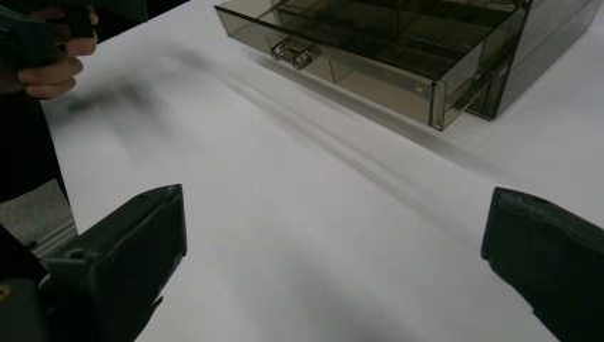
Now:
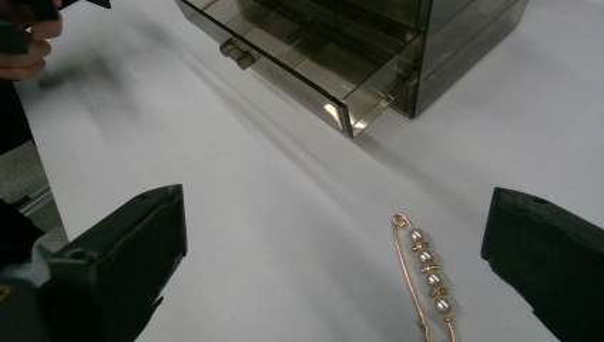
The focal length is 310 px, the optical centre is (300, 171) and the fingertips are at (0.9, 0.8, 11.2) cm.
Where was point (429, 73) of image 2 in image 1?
[519, 61]
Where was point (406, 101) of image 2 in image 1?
[485, 101]
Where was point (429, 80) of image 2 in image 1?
[517, 71]
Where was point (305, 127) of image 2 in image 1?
[365, 134]
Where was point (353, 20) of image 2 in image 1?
[423, 14]
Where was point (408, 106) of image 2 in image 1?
[486, 106]
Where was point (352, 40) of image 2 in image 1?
[417, 40]
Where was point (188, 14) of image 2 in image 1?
[233, 29]
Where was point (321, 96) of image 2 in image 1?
[408, 78]
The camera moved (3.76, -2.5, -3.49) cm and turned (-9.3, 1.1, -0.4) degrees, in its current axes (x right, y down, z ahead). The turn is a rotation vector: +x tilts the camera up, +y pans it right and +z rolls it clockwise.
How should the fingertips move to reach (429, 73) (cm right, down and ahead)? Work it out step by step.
In image 1: (519, 61)
Lens distortion: small
Corrected for the turn = (519, 61) rotated by (9.3, -1.1, 0.4) degrees = (527, 4)
Disparity in x = 527 − 429 = 98 px
Pixels from centre = 527 − 300 = 227 px
Depth = (focal length × move right − pixels from centre × move ahead) ÷ disparity = (310 × 3.76 − 227 × (-3.49)) ÷ 98 = (1165.6 − (-792.23)) ÷ 98 = 1957.83 ÷ 98 = 20.0 cm
Right of the camera = (x − centre x) × depth ÷ focal length = (429 − 300) × 20.0 ÷ 310 = 8.3 cm
Down from the camera = (y − centre y) × depth ÷ focal length = (73 − 171) × 20.0 ÷ 310 = -6.3 cm
From the fingertips = (right, down, depth) − fingertips = (8.3, -6.3, 20.0) − (0.9, 0.8, 11.2) = (7.4, -7.1, 8.8) cm
Would the fingertips close on that exact spot? no
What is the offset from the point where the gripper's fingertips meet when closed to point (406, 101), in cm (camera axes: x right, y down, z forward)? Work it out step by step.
In image 1: (485, 101)
Lens distortion: small
Corrected for the turn = (485, 101) rotated by (9.3, -1.1, 0.4) degrees = (487, 48)
Disparity in x = 487 − 406 = 81 px
Pixels from centre = 487 − 300 = 187 px
Depth = (focal length × move right − pixels from centre × move ahead) ÷ disparity = (310 × 3.76 − 187 × (-3.49)) ÷ 81 = (1165.6 − (-652.63)) ÷ 81 = 1818.23 ÷ 81 = 22.4 cm
Right of the camera = (x − centre x) × depth ÷ focal length = (406 − 300) × 22.4 ÷ 310 = 7.7 cm
Down from the camera = (y − centre y) × depth ÷ focal length = (101 − 171) × 22.4 ÷ 310 = -5.1 cm
From the fingertips = (right, down, depth) − fingertips = (7.7, -5.1, 22.4) − (0.9, 0.8, 11.2) = (6.8, -5.9, 11.2) cm
Would the fingertips close on that exact spot? no
